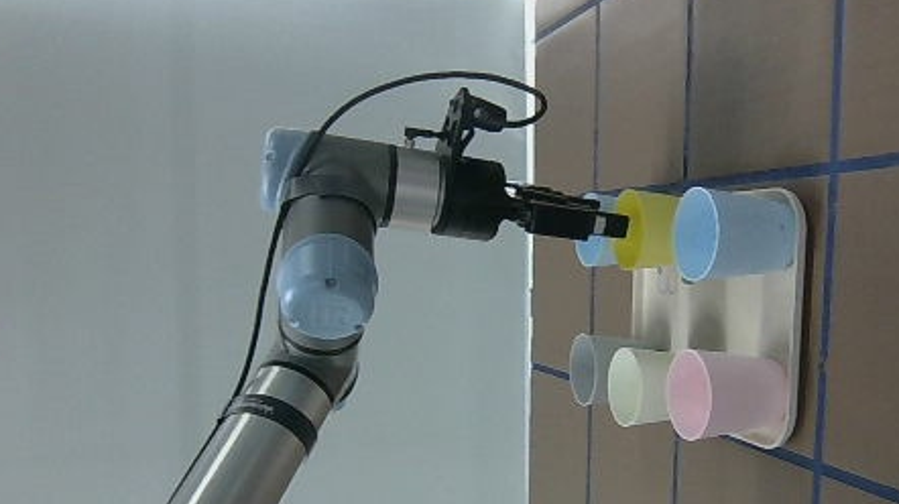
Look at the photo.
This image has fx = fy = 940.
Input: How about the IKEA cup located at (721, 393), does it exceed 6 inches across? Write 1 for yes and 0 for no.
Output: 0
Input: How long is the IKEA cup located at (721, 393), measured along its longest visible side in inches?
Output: 4.0 inches
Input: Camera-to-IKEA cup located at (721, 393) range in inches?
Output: 29.9 inches
